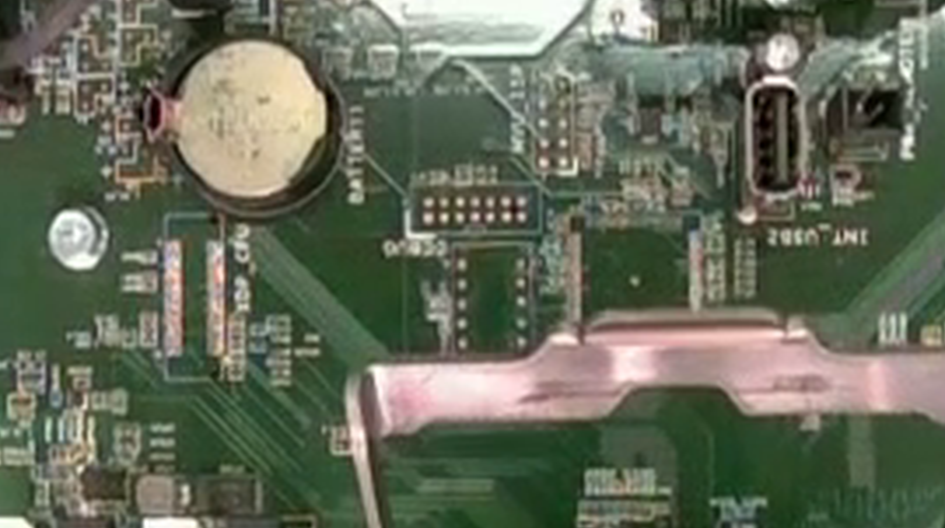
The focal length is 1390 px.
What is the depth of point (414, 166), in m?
0.179
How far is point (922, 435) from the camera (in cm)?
17.7
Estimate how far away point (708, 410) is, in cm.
17.5
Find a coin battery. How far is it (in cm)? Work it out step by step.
Location: (246, 124)
Endpoints: (182, 52), (318, 188)
Span in the image = √((318 − 182)² + (188 − 52)²) = 192 px
Real span ≈ 2.4 cm
Depth = focal length × real span / span in the image = 1390 × 2.4 / 192 = 17.4 cm
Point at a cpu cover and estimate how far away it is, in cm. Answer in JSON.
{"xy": [673, 379], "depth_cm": 12.6}
